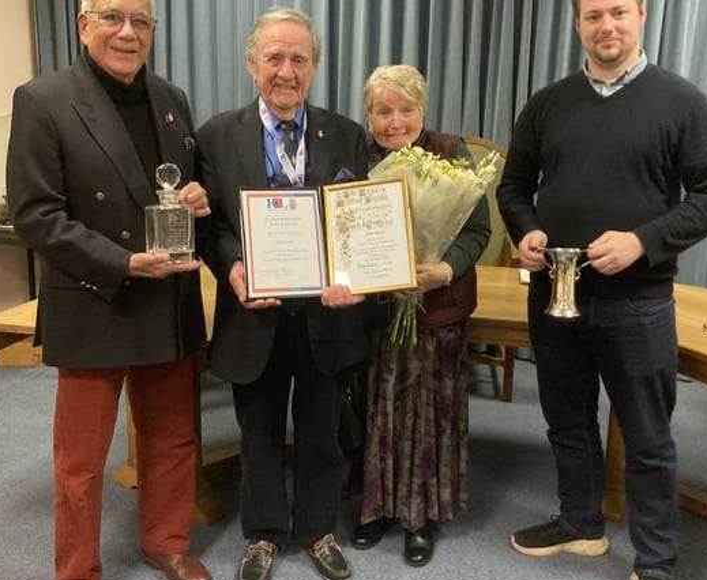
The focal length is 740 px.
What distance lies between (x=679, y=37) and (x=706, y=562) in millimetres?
2353

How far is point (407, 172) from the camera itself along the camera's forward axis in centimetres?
189

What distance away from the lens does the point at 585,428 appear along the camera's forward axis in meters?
2.23

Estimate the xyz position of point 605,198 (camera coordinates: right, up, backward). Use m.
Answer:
(0.64, 0.23, -1.87)

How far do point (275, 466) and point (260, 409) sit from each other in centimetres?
20

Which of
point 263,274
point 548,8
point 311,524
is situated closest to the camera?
point 263,274

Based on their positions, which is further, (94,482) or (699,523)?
(699,523)

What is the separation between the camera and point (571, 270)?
1.90 m

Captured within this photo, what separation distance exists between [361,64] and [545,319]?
7.02ft

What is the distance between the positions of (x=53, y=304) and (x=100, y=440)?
374mm

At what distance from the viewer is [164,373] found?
2.01m

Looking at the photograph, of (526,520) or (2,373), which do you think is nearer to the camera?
(526,520)

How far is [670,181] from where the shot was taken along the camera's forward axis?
1888 mm

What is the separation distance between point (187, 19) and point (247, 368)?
273 cm

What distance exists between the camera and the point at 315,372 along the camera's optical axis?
2043mm

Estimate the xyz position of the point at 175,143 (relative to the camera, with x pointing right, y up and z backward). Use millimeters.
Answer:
(-455, 373, -1861)

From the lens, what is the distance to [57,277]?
1.77 meters

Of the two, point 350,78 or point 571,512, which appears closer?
point 571,512

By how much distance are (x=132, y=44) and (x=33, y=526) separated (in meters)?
1.64

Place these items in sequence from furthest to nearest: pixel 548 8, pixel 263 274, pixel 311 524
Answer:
pixel 548 8, pixel 311 524, pixel 263 274

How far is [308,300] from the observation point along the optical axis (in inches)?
76.7

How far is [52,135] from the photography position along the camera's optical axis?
1.67 metres

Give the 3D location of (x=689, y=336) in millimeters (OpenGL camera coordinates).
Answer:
(1024, -142, -2263)
